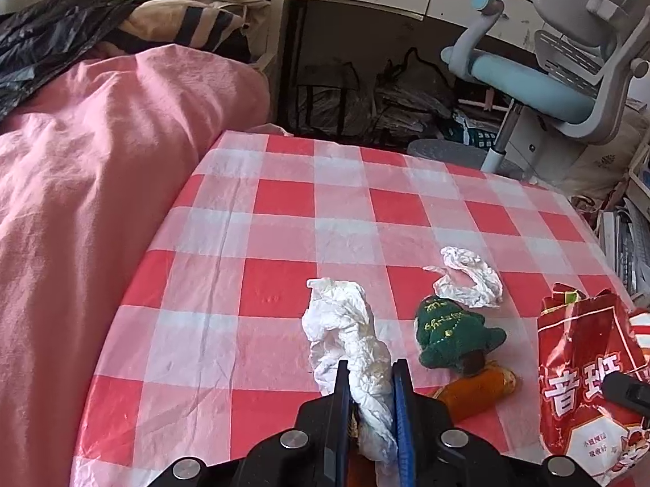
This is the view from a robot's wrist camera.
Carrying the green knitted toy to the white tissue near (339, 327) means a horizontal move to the left in the frame.
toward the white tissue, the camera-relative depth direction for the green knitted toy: closer
